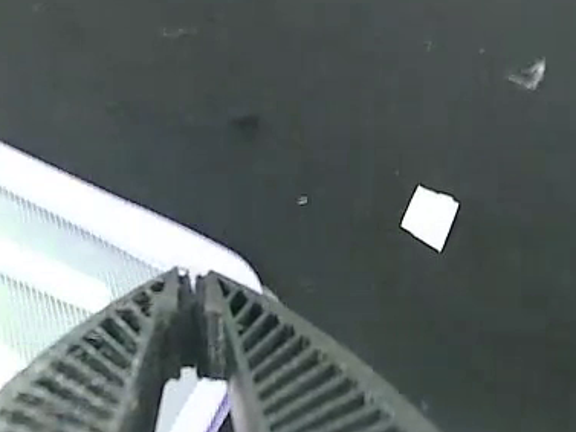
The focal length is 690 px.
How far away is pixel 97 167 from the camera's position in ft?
0.97

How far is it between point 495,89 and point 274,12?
11.8 cm

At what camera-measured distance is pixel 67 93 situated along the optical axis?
30.9 centimetres

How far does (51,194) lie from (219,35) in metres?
0.12

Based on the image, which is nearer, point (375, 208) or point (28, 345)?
point (28, 345)

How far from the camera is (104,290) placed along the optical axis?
275 millimetres

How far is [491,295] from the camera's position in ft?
1.00

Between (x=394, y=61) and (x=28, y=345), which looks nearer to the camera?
(x=28, y=345)

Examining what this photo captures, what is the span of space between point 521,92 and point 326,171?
0.12 m

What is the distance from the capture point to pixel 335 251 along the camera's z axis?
0.985 ft

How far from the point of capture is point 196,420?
239 mm

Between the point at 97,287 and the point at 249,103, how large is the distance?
4.43 inches

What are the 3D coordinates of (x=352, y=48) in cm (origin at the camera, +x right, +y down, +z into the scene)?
(3.3, -8.5, 34.8)

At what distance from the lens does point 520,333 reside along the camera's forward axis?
300mm

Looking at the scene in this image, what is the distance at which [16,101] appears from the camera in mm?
303

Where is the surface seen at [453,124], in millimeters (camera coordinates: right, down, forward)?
(80, -45, 338)

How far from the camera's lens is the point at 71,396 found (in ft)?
0.32

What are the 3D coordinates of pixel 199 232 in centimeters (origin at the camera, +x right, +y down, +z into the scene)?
(-3.8, 0.7, 29.5)

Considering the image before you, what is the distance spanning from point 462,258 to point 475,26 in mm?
134

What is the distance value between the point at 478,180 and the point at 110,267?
0.17 metres
